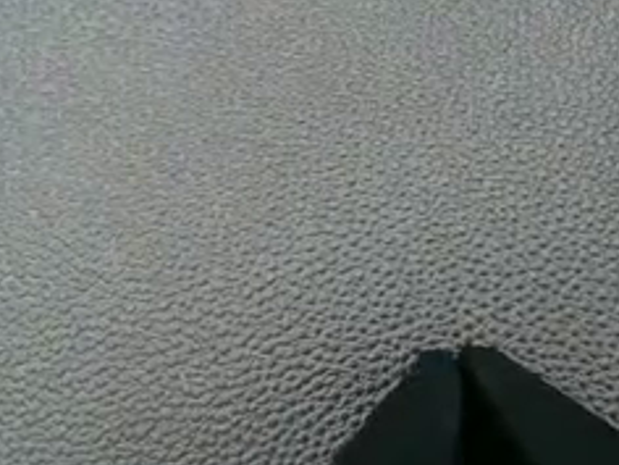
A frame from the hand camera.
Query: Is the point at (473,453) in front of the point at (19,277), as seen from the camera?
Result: Yes
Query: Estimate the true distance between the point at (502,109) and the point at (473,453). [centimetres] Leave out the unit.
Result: 4.3
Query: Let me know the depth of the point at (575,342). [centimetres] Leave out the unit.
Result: 10.2
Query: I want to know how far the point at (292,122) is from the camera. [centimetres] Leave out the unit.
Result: 10.9
